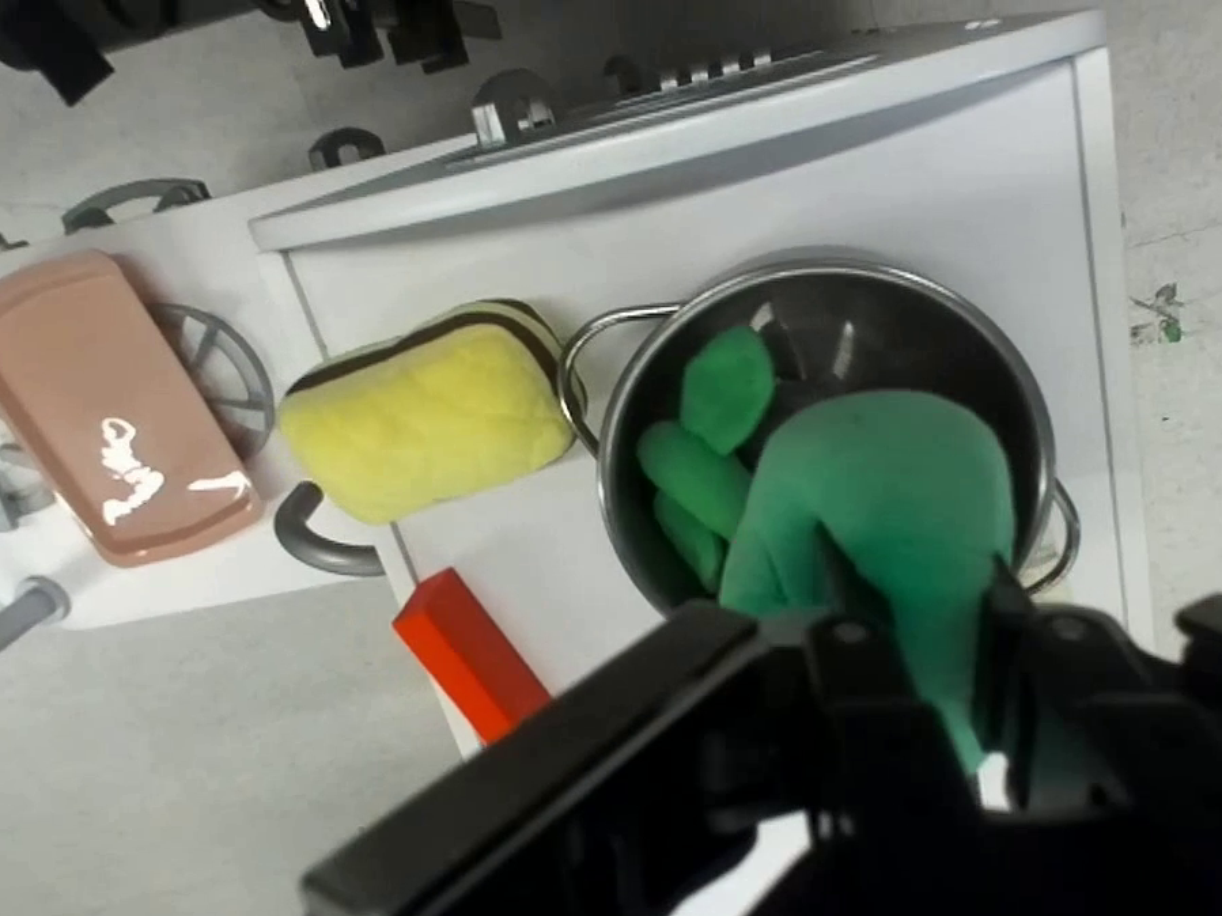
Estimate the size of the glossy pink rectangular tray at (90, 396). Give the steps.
Actual span ≈ 22.8 cm
Opposite edges: (19, 269), (192, 554)
Span in the image = √((192 - 19)² + (554 - 269)²) = 333 px
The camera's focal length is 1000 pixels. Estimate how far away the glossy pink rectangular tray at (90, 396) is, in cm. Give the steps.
Depth = focal length · actual span / span in the image = 1000 · 22.8 / 333 = 68.5 cm
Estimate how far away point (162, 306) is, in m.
0.710
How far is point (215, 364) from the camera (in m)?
0.724
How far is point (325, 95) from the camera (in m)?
1.082
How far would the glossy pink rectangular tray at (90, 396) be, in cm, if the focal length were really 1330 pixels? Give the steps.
Depth = focal length · actual span / span in the image = 1330 · 22.8 / 333 = 91.1 cm
